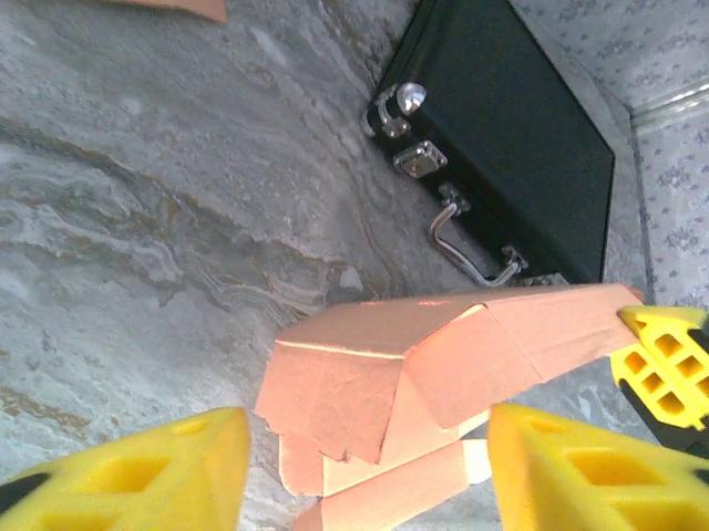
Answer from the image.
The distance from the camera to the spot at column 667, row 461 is 6 cm.
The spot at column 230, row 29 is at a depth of 30 cm.
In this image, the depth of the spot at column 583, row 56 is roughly 69 cm.
